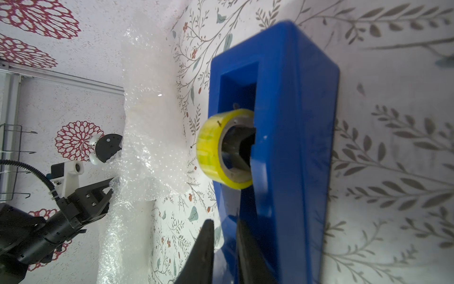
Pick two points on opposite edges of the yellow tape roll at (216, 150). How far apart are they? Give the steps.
Real span ~ 3.5 cm
Edges: (223, 183), (227, 112)
Apparent span = sqrt((227 - 223)**2 + (183 - 112)**2) = 71 px
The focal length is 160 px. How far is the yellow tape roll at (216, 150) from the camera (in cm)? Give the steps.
Distance = focal length * real span / apparent span = 160 * 3.5 / 71 = 7.9 cm
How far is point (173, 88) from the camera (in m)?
0.294
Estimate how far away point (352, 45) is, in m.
0.103
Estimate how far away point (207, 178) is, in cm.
22.4
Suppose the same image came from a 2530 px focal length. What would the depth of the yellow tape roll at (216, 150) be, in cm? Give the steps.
Distance = focal length * real span / apparent span = 2530 * 3.5 / 71 = 124.7 cm
